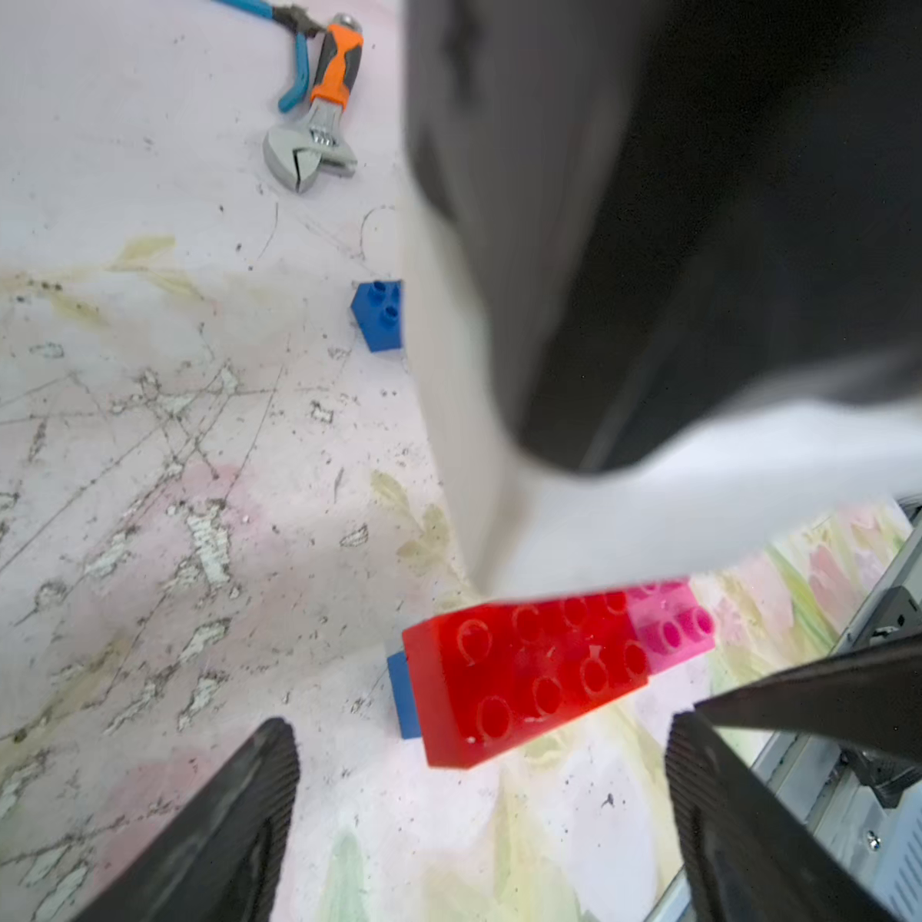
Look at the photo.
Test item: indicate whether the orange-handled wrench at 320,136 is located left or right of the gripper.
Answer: left
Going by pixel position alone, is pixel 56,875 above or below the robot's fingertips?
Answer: below
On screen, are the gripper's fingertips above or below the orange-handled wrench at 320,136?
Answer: below
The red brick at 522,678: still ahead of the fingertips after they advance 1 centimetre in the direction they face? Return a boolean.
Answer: true
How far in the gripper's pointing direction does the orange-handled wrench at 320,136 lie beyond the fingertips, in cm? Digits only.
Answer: 32.0
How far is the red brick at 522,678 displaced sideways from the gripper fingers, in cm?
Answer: 1.0 right
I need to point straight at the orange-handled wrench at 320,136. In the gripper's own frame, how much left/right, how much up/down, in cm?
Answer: 10.5 left, 10.5 up
